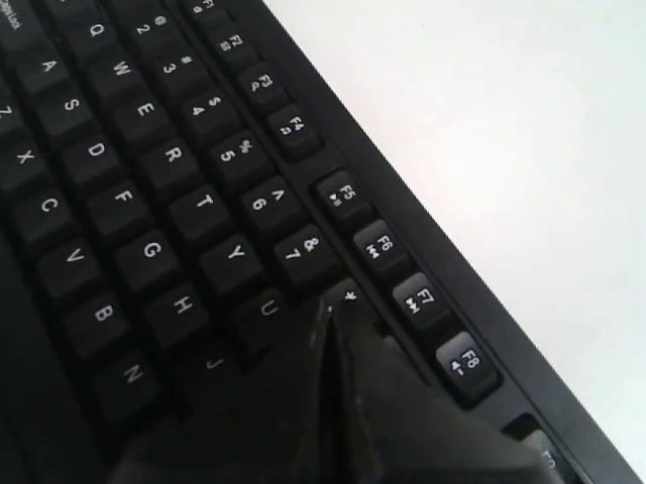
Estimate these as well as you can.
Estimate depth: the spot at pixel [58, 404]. 12.6 centimetres.
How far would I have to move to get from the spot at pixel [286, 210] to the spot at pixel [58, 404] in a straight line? The distance is about 7.7 centimetres.
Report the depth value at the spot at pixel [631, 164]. Around 18.1 centimetres.
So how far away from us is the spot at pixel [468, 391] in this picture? It's 12.8 centimetres away.
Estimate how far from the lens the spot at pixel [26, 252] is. Roughly 14.2 centimetres from the viewpoint.
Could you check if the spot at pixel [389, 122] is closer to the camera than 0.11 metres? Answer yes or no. No
